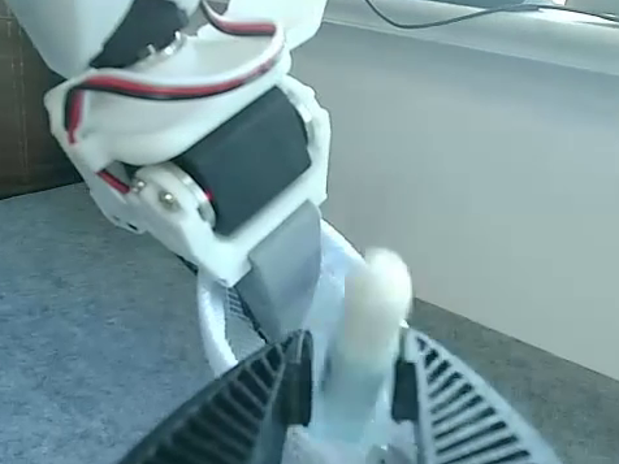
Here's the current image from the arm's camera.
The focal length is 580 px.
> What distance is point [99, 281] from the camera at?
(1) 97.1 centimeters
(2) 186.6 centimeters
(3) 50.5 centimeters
(3) 50.5 centimeters
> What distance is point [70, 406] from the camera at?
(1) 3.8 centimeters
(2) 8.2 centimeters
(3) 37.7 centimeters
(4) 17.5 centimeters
(3) 37.7 centimeters
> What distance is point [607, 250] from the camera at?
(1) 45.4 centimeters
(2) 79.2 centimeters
(1) 45.4 centimeters
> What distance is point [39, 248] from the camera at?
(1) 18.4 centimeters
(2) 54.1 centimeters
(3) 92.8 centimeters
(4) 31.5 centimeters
(2) 54.1 centimeters
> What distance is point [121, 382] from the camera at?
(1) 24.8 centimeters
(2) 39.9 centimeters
(2) 39.9 centimeters
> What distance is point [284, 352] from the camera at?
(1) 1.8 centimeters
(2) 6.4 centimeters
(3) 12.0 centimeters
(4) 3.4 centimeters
(3) 12.0 centimeters
